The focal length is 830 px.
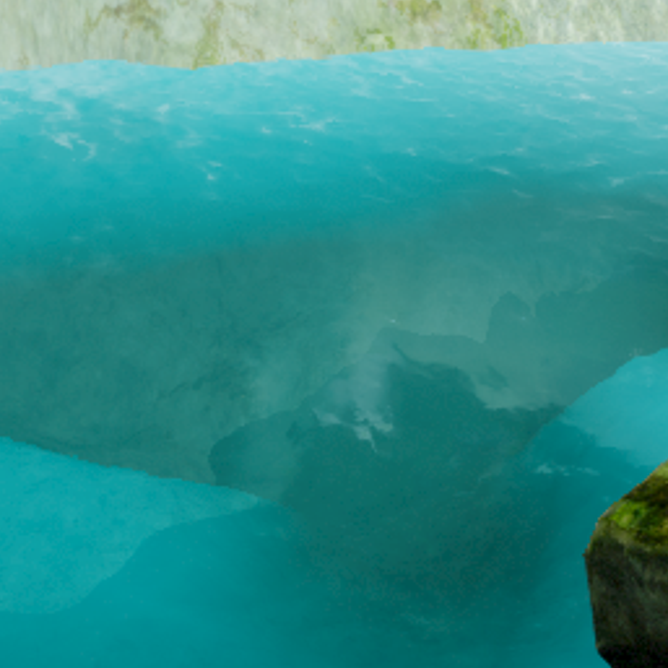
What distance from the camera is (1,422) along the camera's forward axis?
2263cm

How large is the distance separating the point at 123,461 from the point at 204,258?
7.00 meters

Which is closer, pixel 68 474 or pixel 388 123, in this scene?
pixel 68 474

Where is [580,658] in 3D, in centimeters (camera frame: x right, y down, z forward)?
(330, 413, 1146)

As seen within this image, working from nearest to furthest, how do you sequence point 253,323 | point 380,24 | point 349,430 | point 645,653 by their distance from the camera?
point 645,653 < point 349,430 < point 253,323 < point 380,24

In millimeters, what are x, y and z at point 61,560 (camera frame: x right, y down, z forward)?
(-3896, 3145, 13730)

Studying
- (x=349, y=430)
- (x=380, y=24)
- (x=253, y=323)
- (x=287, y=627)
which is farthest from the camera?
(x=380, y=24)

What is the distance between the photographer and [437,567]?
53.7 feet

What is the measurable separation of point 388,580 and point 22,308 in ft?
46.6

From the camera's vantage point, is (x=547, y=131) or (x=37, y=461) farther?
(x=547, y=131)

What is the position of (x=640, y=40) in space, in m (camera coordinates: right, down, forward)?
(13.46, -12.88, 33.47)

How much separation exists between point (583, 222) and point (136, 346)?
16.1 metres

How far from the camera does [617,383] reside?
17409 mm

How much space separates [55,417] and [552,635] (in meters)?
15.4

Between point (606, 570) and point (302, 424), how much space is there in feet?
61.0

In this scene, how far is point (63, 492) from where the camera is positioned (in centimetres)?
1495

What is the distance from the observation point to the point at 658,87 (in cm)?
3256

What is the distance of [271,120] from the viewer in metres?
28.3

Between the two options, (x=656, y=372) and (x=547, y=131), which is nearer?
(x=656, y=372)

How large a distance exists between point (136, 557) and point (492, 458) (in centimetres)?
858

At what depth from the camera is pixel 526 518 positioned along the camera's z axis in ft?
54.5

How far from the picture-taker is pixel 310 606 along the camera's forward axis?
14.8 meters

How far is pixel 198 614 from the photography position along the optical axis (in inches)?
523
